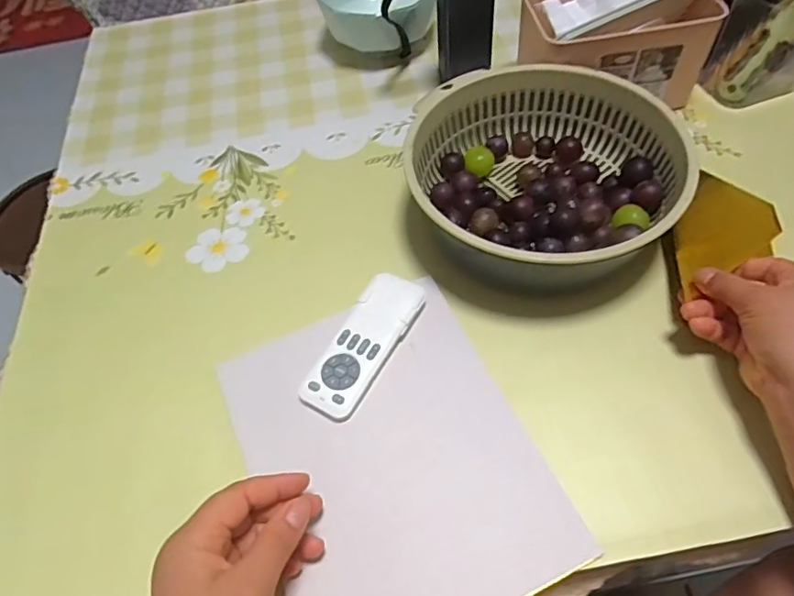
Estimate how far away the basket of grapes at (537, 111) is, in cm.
48.1
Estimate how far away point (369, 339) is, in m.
0.431
